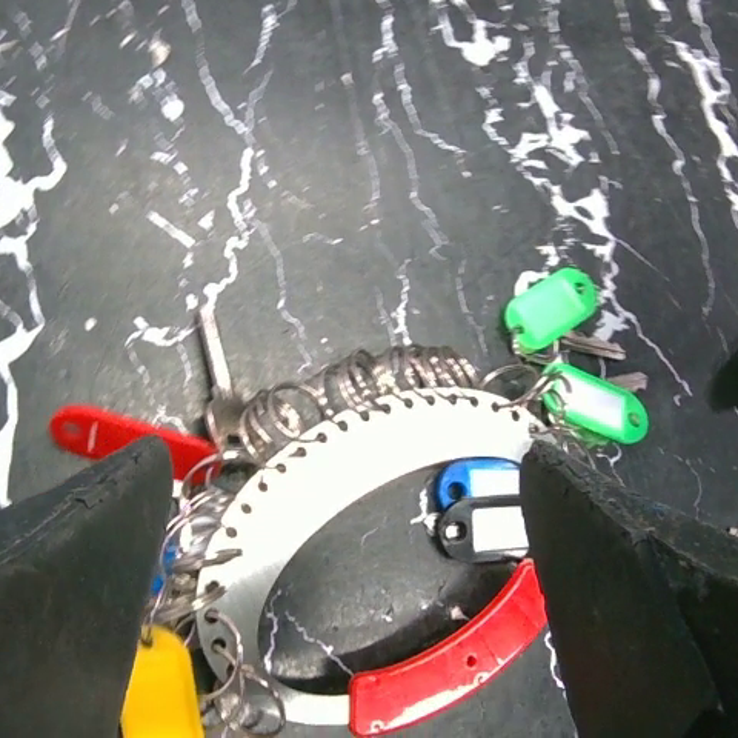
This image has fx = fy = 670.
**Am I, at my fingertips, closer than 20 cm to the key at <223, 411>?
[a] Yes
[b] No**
a

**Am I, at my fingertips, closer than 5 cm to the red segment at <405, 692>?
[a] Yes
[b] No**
b

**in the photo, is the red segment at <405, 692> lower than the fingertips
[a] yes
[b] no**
a

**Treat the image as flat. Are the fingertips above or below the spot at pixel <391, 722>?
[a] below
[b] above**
b

